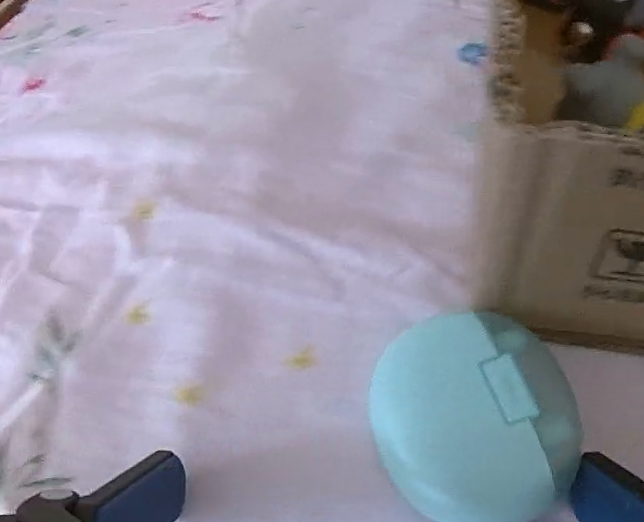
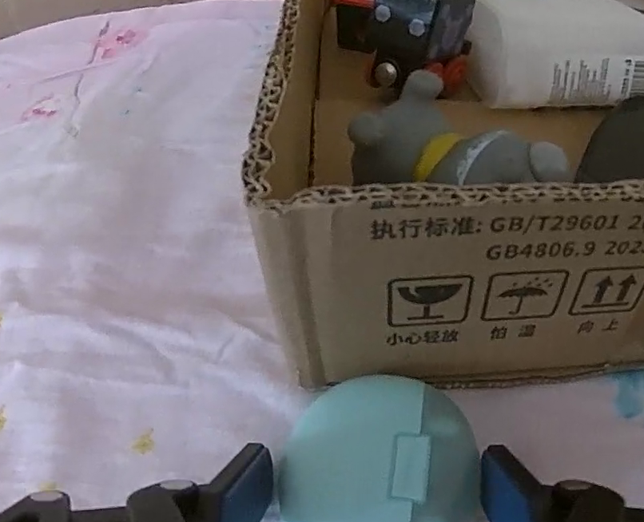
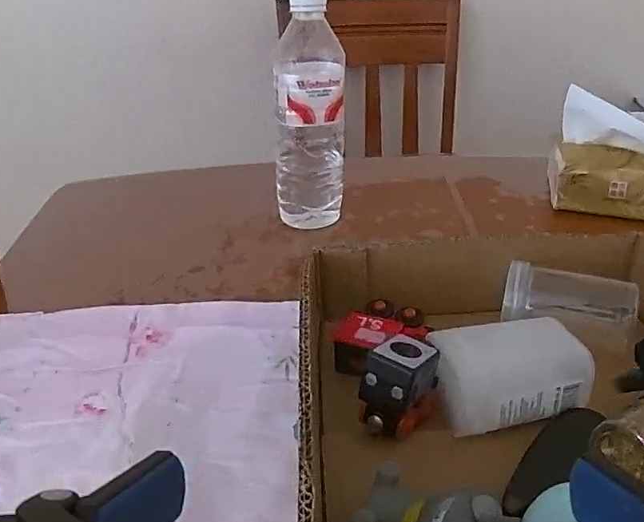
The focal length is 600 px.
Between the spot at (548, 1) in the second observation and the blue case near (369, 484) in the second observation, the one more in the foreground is the blue case near (369, 484) in the second observation.
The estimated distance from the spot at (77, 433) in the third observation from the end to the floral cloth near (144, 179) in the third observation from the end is 9.9 centimeters.
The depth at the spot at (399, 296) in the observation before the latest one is 13.9 centimeters.
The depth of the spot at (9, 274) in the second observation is 21.3 centimeters.
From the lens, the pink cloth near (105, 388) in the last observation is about 38.4 centimeters away.
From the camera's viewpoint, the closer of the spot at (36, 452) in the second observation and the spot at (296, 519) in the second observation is the spot at (296, 519) in the second observation.
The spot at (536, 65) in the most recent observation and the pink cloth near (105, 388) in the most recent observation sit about 123.7 centimeters from each other.
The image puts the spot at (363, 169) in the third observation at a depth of 68.6 centimeters.
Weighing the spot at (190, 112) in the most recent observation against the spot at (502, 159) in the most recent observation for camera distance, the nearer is the spot at (502, 159) in the most recent observation.
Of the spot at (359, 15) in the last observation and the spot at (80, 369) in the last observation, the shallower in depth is the spot at (80, 369) in the last observation.
